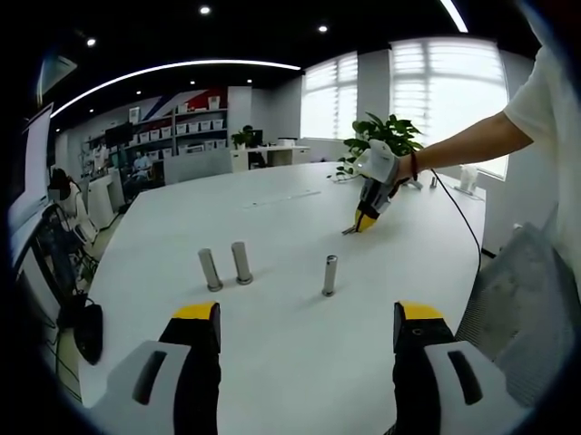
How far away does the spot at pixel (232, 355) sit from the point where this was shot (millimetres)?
164 millimetres
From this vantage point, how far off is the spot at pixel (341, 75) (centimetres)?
280.8 centimetres
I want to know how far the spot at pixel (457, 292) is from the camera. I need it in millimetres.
236 millimetres
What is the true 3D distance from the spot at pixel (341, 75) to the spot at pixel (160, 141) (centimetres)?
443.7 centimetres
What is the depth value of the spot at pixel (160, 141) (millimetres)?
3526 millimetres
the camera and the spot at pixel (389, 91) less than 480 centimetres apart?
yes
